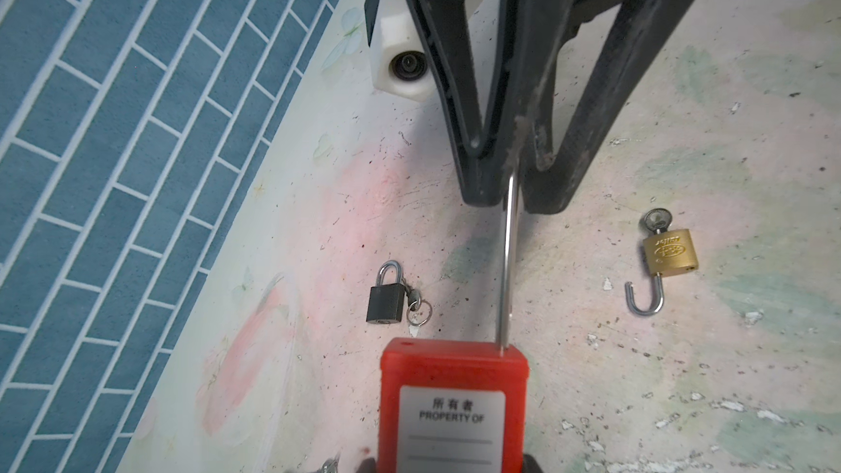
**Question:** Could the gripper sweep through the whole left half of the photo and hit the brass padlock seen at [670, 255]?
**Answer:** No.

**Question:** Which way, right or left, should the brass padlock seen at [670, 255] be pushed, as seen from the camera, to bring it to the middle of the picture?
**Answer:** Left.

**Question:** Using a depth slice that isolates whichever of the black padlock seen at [385, 306] and the brass padlock seen at [670, 255] is nearer, would the slice contain the brass padlock seen at [670, 255]?
**Answer:** Yes.

